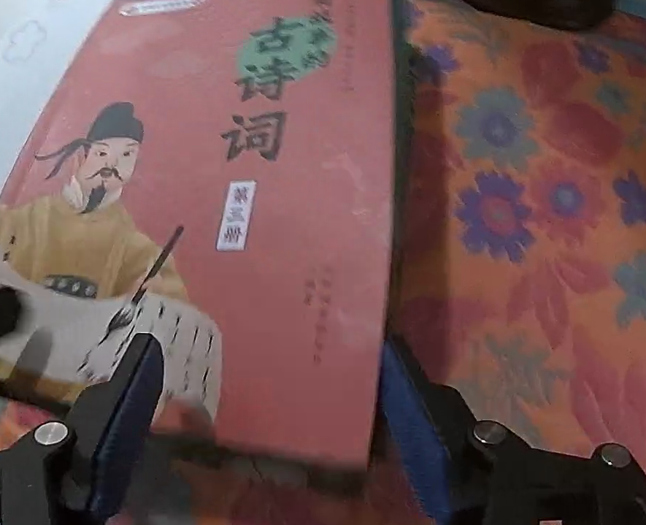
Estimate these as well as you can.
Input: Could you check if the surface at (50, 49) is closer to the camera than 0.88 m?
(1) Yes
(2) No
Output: (1) Yes
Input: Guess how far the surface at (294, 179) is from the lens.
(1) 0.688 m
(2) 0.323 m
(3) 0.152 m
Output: (3) 0.152 m
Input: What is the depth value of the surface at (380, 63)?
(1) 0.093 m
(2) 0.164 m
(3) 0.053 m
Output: (2) 0.164 m
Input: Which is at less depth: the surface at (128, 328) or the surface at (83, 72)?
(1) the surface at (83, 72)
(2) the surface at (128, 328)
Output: (2) the surface at (128, 328)
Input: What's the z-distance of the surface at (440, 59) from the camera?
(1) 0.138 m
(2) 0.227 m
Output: (2) 0.227 m
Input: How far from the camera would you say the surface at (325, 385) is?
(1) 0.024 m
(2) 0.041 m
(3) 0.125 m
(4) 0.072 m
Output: (3) 0.125 m
